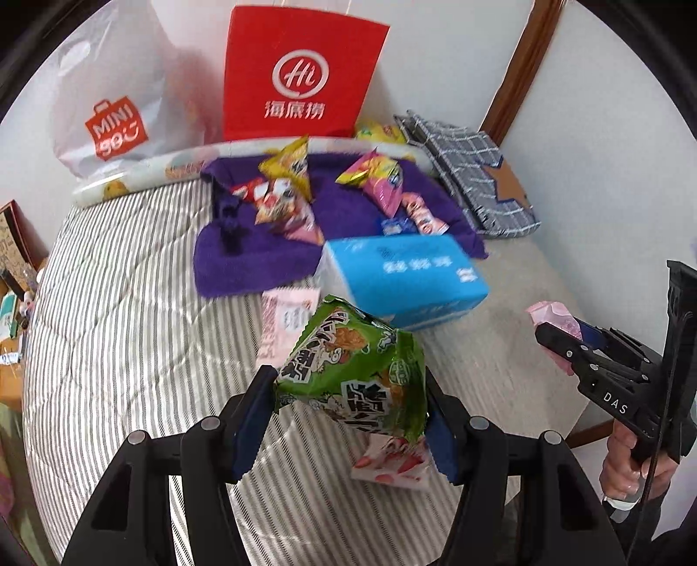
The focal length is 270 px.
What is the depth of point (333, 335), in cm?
10.7
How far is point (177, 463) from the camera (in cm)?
6.1
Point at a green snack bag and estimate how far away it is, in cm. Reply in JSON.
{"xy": [354, 368], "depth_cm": 9.7}
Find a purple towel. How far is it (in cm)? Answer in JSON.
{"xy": [250, 266], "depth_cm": 22.6}
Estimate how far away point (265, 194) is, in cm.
24.2
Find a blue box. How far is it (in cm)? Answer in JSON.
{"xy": [412, 281], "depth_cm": 22.4}
